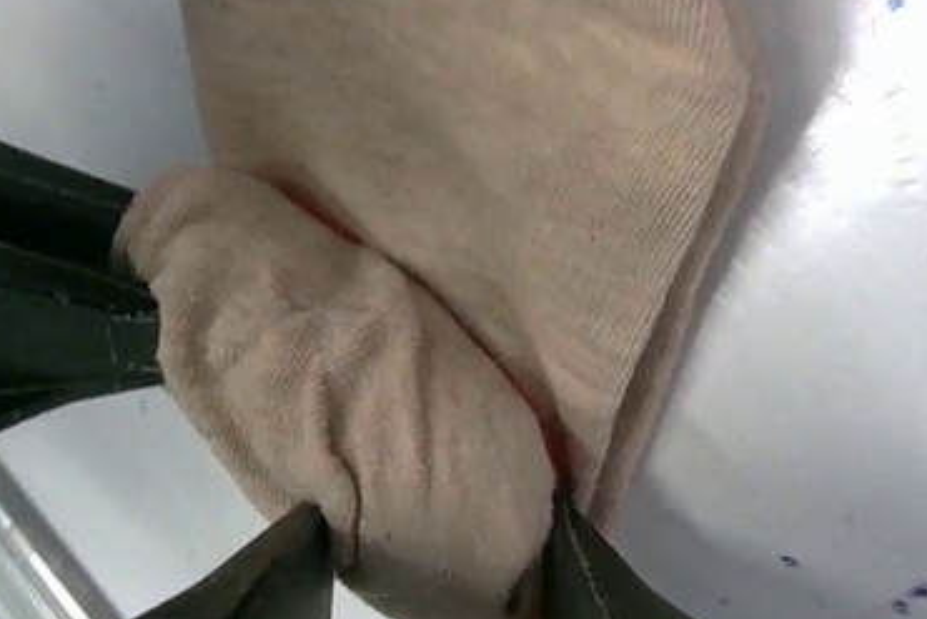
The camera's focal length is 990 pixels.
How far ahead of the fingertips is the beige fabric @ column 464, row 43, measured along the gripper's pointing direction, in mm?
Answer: 30 mm.
